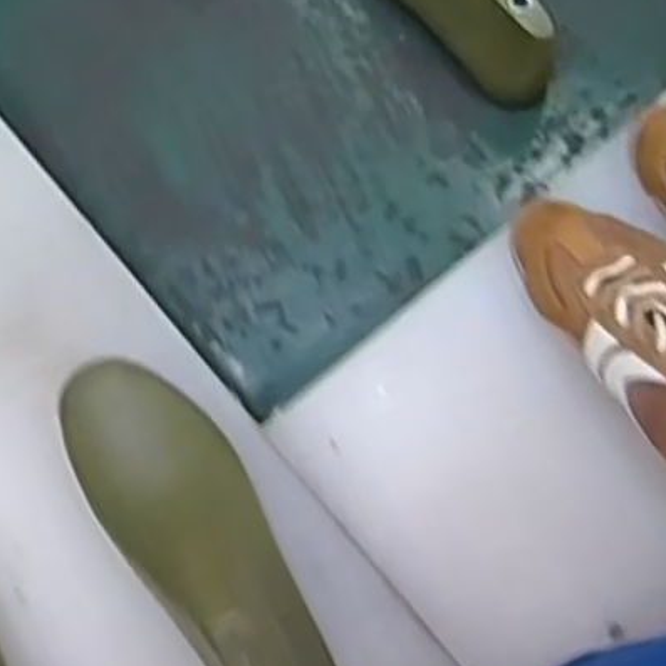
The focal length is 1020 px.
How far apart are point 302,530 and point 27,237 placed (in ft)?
0.818

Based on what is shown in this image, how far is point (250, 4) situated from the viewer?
28.30 inches

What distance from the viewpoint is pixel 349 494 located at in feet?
1.988

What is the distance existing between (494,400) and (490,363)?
2.2 cm

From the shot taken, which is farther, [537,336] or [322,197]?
[322,197]

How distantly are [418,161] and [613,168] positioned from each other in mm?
132

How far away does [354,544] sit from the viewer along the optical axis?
600 mm

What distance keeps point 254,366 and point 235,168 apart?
0.454 feet

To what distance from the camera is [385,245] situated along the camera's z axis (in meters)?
0.685

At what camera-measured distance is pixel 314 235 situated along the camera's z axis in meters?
0.686

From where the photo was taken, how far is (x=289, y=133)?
703 millimetres

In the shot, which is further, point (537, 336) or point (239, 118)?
point (239, 118)

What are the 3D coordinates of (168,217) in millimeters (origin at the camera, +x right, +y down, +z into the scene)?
(-111, -78, 687)

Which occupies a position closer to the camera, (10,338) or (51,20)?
(10,338)

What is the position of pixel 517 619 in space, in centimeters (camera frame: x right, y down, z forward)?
(10.6, 16.4, 59.4)

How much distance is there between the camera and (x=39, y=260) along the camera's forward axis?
0.633 m

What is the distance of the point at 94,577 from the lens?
0.591 m

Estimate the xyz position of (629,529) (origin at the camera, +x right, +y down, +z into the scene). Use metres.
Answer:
(0.174, 0.114, 0.601)

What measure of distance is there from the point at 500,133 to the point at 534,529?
278mm

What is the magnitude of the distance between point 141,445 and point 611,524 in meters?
0.275

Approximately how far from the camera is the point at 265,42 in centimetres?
71.3
